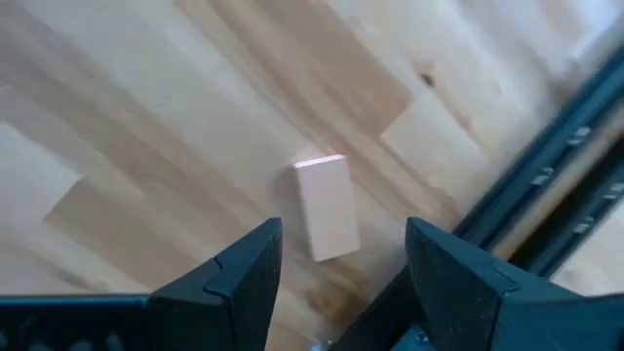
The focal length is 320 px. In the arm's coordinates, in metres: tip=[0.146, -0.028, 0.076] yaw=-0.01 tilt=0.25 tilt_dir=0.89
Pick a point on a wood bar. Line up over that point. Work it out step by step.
Wood bar: pixel (330, 210)
Going straight down, the gripper lands at: (315, 185)
Gap right in the image ~ 0.009 m
Gap up in the image ~ -0.016 m
Image right, in the arm's axes = (cos(yaw), sin(yaw)) = (cos(-0.01), sin(-0.01)) = (1.000, -0.010)
Image up, in the arm's axes = (-sin(yaw), cos(yaw)) = (0.010, 1.000)
Move = gap right * image right + gap up * image up = 0.009 * (1.000, -0.010) + (-0.016) * (0.010, 1.000) = (0.009, -0.016) m
Goal = tip + move = (0.146, -0.028) + (0.009, -0.016) = (0.155, -0.044) m
Length of the move = sqrt(0.009**2 + (-0.016)**2) = 0.018 m
Lined up to begin with (within 0.02 m)? 0.018 < 0.02, so yes
